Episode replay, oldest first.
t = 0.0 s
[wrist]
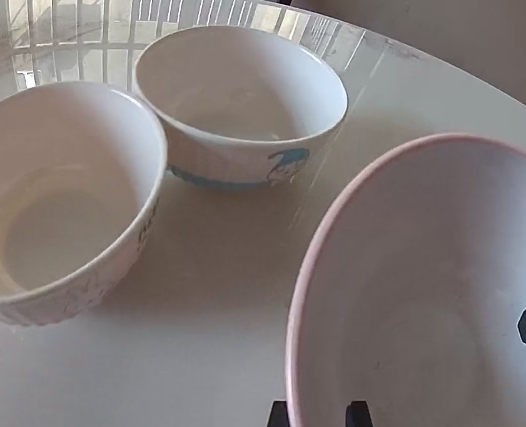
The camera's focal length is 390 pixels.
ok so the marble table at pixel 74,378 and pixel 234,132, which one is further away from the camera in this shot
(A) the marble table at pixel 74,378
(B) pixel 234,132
(B) pixel 234,132
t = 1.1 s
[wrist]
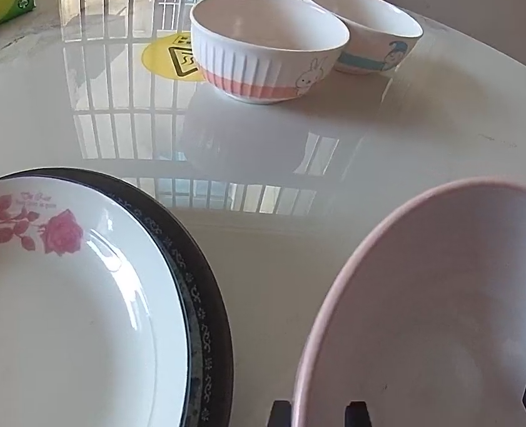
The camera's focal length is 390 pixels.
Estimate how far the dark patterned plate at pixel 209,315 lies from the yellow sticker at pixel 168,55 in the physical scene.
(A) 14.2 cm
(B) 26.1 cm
(B) 26.1 cm
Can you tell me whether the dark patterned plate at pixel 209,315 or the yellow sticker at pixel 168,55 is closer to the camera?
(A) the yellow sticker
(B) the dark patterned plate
(B) the dark patterned plate
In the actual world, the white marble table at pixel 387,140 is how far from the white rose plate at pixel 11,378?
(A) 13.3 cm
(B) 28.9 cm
(B) 28.9 cm
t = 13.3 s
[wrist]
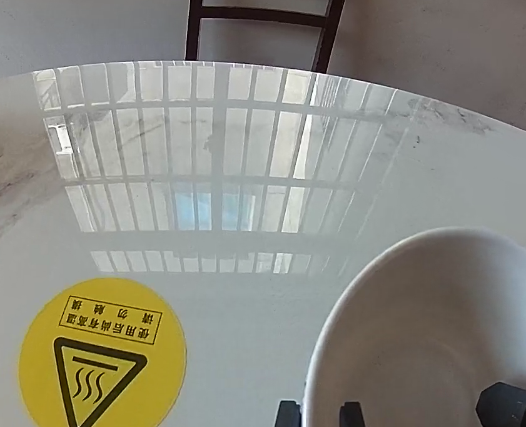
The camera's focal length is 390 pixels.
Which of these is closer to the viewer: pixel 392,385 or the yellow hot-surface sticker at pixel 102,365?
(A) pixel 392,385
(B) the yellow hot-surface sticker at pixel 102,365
(A) pixel 392,385
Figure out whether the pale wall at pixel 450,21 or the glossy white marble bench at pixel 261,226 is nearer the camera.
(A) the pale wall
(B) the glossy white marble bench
(B) the glossy white marble bench
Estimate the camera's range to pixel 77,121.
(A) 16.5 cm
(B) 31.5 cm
(B) 31.5 cm
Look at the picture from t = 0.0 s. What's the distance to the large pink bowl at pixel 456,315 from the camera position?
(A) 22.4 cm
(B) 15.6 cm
(B) 15.6 cm
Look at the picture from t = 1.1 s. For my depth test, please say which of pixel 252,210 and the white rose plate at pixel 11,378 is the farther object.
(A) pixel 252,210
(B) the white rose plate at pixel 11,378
(A) pixel 252,210
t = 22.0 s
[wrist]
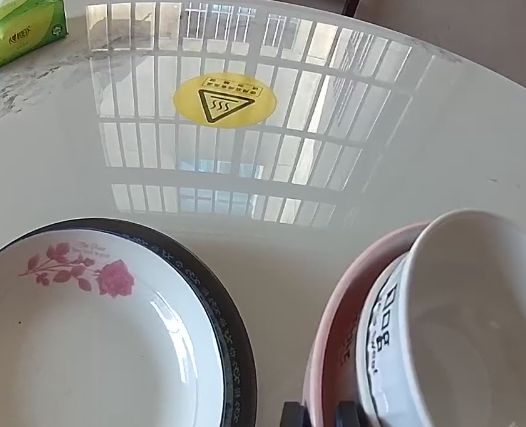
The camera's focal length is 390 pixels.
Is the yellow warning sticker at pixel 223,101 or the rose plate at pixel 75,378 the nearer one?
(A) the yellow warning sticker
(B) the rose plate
(B) the rose plate
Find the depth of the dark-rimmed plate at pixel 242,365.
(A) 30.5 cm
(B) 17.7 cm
(B) 17.7 cm
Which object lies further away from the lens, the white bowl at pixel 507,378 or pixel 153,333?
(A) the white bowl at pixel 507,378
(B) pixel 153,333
(B) pixel 153,333
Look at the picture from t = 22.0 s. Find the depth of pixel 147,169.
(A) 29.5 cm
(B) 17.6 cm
(A) 29.5 cm
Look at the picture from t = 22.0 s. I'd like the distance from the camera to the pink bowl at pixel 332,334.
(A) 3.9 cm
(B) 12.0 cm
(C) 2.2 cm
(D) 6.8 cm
(B) 12.0 cm
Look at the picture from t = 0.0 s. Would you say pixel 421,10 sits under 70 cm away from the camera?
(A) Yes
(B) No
(B) No
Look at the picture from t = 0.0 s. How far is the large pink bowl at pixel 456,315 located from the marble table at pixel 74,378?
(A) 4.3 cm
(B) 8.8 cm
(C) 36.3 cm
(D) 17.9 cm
(D) 17.9 cm
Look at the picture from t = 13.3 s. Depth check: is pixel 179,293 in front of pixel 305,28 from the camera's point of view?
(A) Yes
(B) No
(A) Yes
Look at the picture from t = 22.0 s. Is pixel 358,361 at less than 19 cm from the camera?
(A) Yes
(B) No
(A) Yes
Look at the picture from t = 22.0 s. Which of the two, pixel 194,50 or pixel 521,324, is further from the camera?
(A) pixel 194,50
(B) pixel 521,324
(A) pixel 194,50
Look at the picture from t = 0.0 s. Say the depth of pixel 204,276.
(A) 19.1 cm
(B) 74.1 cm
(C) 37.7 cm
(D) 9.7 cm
(A) 19.1 cm
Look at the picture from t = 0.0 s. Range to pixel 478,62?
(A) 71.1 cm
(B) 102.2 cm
(B) 102.2 cm
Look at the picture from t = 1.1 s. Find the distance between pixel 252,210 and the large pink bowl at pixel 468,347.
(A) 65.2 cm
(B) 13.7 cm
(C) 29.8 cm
(B) 13.7 cm
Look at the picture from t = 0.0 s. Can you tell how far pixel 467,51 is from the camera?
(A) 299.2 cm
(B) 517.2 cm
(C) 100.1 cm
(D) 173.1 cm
(C) 100.1 cm
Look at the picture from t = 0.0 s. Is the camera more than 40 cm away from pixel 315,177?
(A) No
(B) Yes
(A) No
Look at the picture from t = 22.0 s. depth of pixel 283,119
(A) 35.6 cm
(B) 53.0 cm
(A) 35.6 cm
